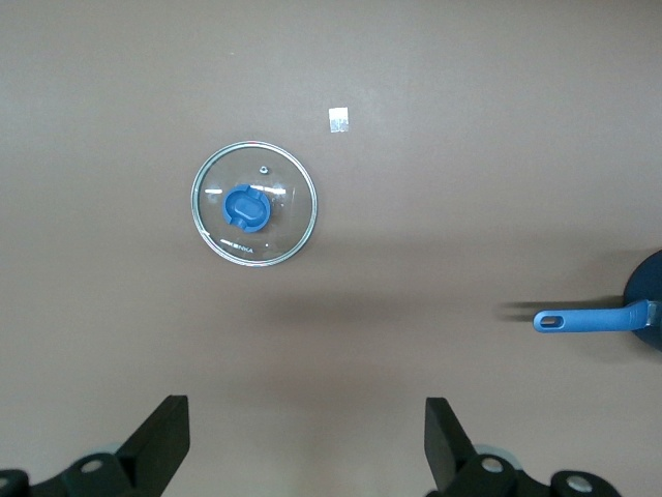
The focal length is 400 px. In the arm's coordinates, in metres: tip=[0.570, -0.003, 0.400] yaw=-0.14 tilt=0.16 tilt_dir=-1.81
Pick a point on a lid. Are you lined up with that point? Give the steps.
Lid: at (253, 204)
Going straight down, the gripper lands at: (330, 226)
Error right in the image ≈ -0.093 m
Error up in the image ≈ 0.039 m
Image right, in the arm's axes = (cos(yaw), sin(yaw)) = (cos(-0.14), sin(-0.14)) = (0.990, -0.140)
Image up, in the arm's axes = (-sin(yaw), cos(yaw)) = (0.140, 0.990)
Move = error right × image right + error up × image up = -0.093 × (0.990, -0.140) + 0.039 × (0.140, 0.990) = (-0.087, 0.052) m
New position = tip + move = (0.570, -0.003) + (-0.087, 0.052) = (0.483, 0.049) m
Distance to move = √((-0.087)² + 0.052²) = 0.101 m
Lined up (within 0.02 m)? 0.101 ≥ 0.02, so no
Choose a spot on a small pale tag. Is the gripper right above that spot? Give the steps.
Small pale tag: at (337, 119)
Going straight down, the gripper lands at: (330, 226)
Error right in the image ≈ 0.012 m
Error up in the image ≈ 0.142 m
Image right, in the arm's axes = (cos(yaw), sin(yaw)) = (cos(-0.14), sin(-0.14)) = (0.990, -0.140)
Image up, in the arm's axes = (-sin(yaw), cos(yaw)) = (0.140, 0.990)
Move = error right × image right + error up × image up = 0.012 × (0.990, -0.140) + 0.142 × (0.140, 0.990) = (0.032, 0.139) m
New position = tip + move = (0.570, -0.003) + (0.032, 0.139) = (0.602, 0.136) m
Distance to move = √(0.032² + 0.139²) = 0.143 m
Lined up (within 0.02 m)? 0.143 ≥ 0.02, so no
